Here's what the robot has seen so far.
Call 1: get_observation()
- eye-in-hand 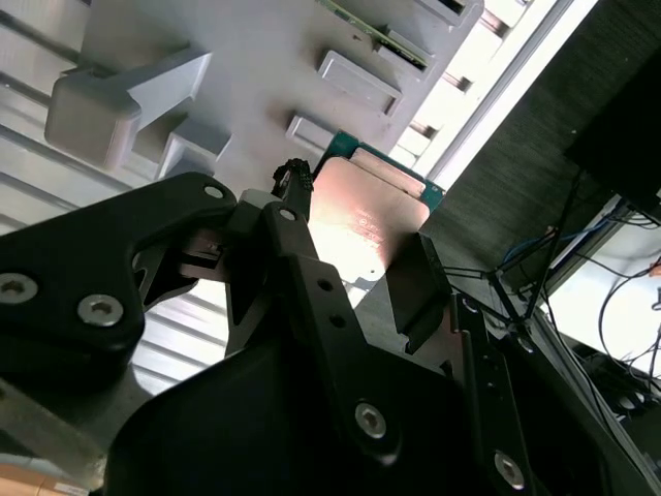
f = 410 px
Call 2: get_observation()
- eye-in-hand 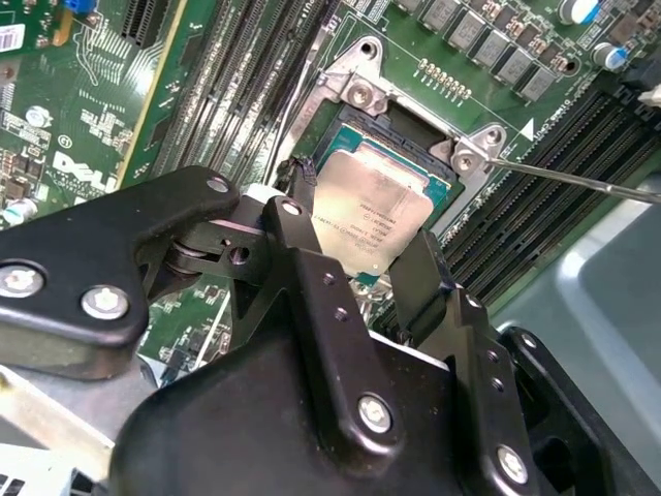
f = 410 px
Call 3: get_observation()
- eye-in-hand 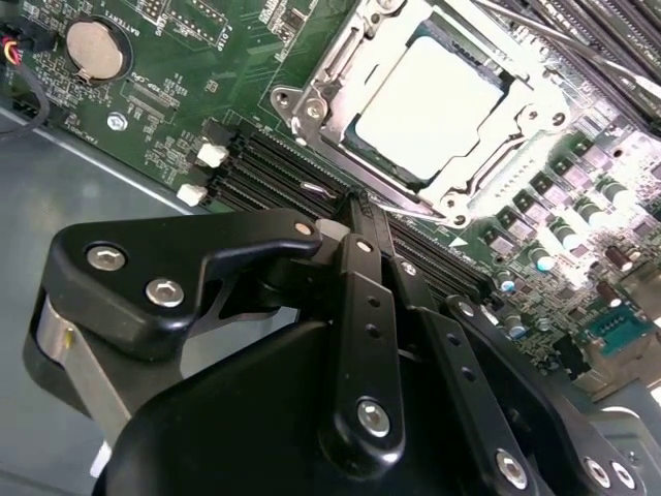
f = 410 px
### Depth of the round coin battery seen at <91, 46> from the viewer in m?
0.149

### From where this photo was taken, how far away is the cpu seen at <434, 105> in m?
0.153

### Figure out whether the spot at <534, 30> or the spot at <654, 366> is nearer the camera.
spot at <534, 30>

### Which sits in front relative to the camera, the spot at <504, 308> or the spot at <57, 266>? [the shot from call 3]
spot at <57, 266>

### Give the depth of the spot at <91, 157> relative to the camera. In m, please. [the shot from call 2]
0.162

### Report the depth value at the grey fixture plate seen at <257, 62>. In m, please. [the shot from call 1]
0.272

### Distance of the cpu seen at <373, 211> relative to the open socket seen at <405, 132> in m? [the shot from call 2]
0.031

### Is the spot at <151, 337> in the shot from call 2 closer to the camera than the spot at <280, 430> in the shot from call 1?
No

